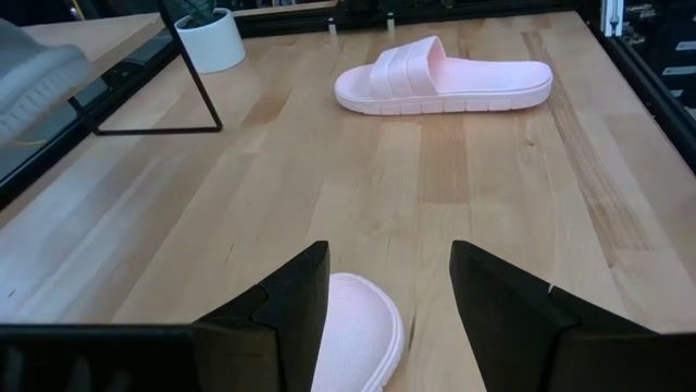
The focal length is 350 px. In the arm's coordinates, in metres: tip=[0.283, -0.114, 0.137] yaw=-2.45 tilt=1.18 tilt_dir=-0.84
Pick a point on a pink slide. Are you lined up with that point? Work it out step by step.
Pink slide: pixel (353, 348)
Spot straight below the gripper: below the image
Error right in the image ≈ -0.020 m
Error up in the image ≈ 0.027 m
Image right, in the arm's axes = (cos(yaw), sin(yaw)) = (cos(-2.45), sin(-2.45)) = (-0.770, -0.638)
Image up, in the arm's axes = (-sin(yaw), cos(yaw)) = (0.638, -0.770)
Move = error right · image right + error up · image up = -0.020 · (-0.770, -0.638) + 0.027 · (0.638, -0.770) = (0.033, -0.008) m
New position = tip + move = (0.283, -0.114) + (0.033, -0.008) = (0.316, -0.122) m
Length of the move = √(0.033² + (-0.008)²) = 0.034 m
Lined up (within 0.02 m)? 0.034 ≥ 0.02, so no
